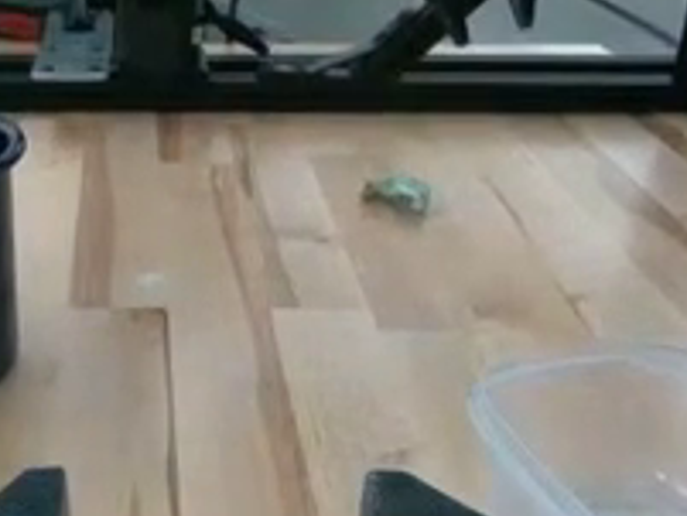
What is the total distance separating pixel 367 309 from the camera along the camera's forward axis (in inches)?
19.80

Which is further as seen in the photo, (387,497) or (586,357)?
(586,357)

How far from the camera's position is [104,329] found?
18.24 inches

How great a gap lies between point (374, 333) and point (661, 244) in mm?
185

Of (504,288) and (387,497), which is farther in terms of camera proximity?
(504,288)

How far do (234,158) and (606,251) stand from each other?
208mm

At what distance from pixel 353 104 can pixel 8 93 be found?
0.228 meters

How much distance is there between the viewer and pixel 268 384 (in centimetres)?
43.9

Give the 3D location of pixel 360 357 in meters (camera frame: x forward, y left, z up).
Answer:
(0.466, -0.005, -0.041)

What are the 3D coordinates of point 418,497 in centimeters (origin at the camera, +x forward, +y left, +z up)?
(10.0, -0.6, -2.1)

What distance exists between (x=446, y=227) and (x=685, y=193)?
0.497 feet

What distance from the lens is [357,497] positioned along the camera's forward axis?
38.3 centimetres

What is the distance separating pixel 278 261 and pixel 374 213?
0.260 feet

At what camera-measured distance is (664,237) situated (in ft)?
1.985

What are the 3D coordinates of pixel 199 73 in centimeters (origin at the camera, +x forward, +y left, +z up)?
(73.3, 9.6, 12.1)

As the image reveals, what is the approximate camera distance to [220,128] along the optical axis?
69.0 cm

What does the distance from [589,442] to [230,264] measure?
189mm

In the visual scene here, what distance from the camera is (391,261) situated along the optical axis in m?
0.548

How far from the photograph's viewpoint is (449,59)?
2.653 ft

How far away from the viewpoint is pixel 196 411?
16.46 inches
